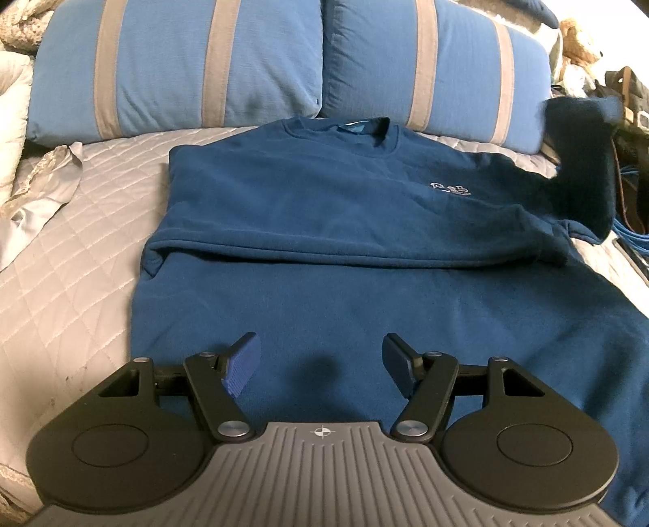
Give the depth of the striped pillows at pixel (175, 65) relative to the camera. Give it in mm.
approximately 343 mm
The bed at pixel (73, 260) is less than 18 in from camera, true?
yes
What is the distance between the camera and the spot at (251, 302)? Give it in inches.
approximately 7.4 in
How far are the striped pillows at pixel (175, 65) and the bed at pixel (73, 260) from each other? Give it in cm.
approximately 33.2 cm
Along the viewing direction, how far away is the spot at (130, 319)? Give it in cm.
approximately 18.2 cm
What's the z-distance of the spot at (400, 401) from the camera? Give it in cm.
approximately 15.3 cm
